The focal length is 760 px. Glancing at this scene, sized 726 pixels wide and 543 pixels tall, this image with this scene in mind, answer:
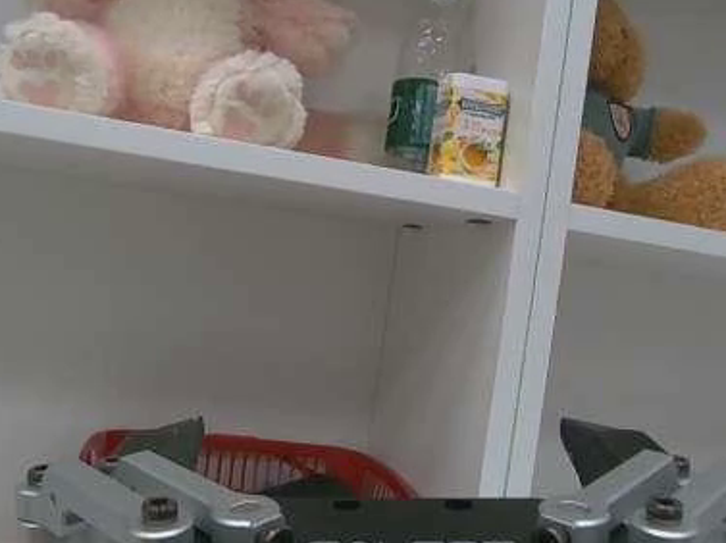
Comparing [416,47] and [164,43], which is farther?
[416,47]

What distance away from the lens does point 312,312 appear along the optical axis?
2.310 feet

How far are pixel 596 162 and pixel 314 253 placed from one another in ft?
0.89

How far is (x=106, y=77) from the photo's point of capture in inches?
18.43

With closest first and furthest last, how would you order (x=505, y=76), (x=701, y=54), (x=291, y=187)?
1. (x=291, y=187)
2. (x=505, y=76)
3. (x=701, y=54)

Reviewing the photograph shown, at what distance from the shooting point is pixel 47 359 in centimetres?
63.9

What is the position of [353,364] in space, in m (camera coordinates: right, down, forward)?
(-0.010, 0.088, 0.718)

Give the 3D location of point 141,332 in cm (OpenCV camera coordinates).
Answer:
(-19.5, 5.3, 66.0)

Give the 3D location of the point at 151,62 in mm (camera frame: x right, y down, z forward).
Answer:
(-147, -145, 517)

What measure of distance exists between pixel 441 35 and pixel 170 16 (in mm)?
206

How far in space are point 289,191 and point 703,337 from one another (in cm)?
54.0

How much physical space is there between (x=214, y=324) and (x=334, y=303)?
0.368 ft

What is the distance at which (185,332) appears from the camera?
672mm

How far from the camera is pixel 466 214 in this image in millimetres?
518

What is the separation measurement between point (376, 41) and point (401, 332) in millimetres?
273

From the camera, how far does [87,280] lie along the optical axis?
64.6cm

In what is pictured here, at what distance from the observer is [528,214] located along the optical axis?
500 millimetres

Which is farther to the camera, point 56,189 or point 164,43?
point 56,189

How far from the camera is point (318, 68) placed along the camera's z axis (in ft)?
1.88

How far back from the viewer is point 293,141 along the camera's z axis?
48.2 centimetres

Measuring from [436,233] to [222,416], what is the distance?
255 mm

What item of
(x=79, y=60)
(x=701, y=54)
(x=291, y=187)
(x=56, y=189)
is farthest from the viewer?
(x=701, y=54)

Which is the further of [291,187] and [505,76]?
[505,76]
